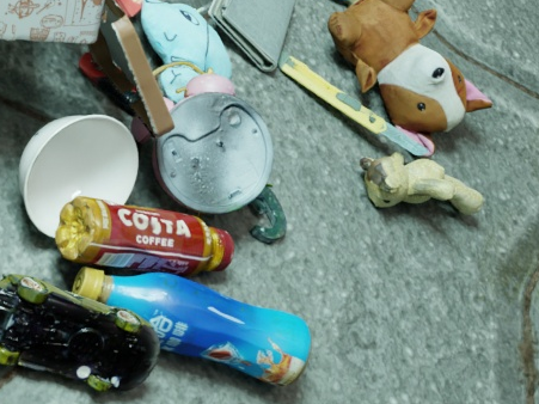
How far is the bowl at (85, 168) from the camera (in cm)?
99.1
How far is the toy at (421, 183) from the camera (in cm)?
122.5
